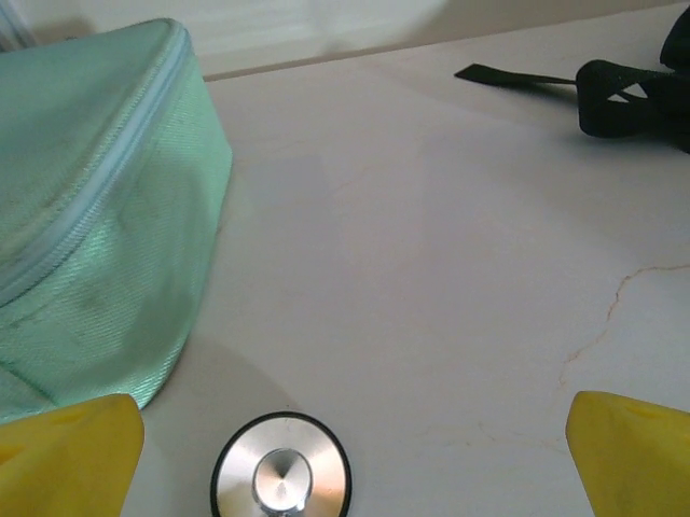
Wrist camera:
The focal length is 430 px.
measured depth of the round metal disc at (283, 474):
14.1 cm
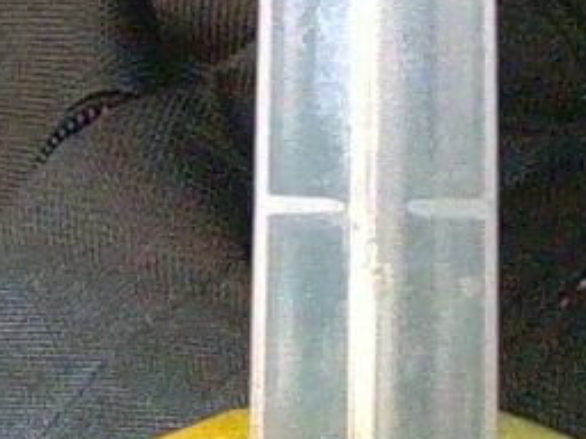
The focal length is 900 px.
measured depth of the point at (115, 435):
14.8 cm
